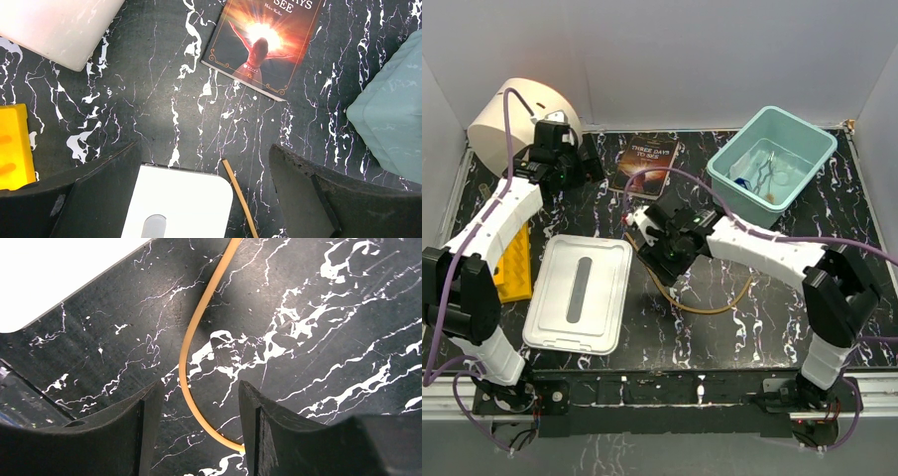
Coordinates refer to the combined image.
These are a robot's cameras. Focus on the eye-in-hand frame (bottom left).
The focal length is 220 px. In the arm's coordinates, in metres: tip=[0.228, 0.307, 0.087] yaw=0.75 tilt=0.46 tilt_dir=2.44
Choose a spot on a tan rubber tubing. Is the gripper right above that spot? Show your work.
Tan rubber tubing: at (185, 357)
Going straight down, the gripper lands at: (206, 347)
Gap right in the picture ≈ -0.021 m
Gap up in the picture ≈ -0.009 m
Picture right, in the arm's axes = (cos(yaw), sin(yaw)) = (cos(0.75), sin(0.75)) = (0.732, 0.682)
Picture up, in the arm's axes = (-sin(yaw), cos(yaw)) = (-0.682, 0.732)
Move = gap right × picture right + gap up × picture up = -0.021 × (0.732, 0.682) + (-0.009) × (-0.682, 0.732) = (-0.009, -0.021) m
Target = tip + move = (0.228, 0.307) + (-0.009, -0.021) = (0.219, 0.286) m
Length of the move = √((-0.009)² + (-0.021)²) = 0.023 m
Lined up (within 0.02 m)? 0.023 ≥ 0.02, so no
